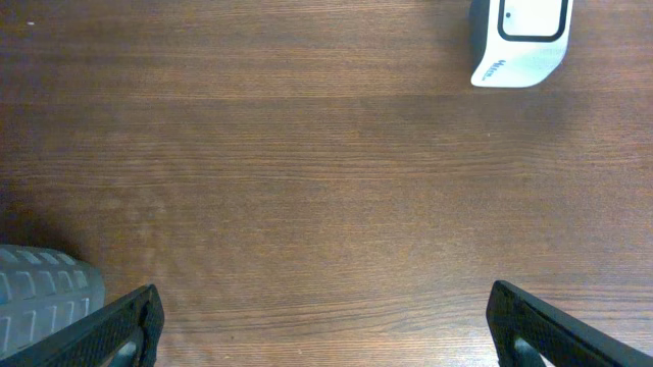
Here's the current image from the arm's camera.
gripper line to the white scanner, vertical (wrist cam) (centimetres): 6.9 up
the white scanner lateral side: right
depth of the white scanner (centimetres): 35.5
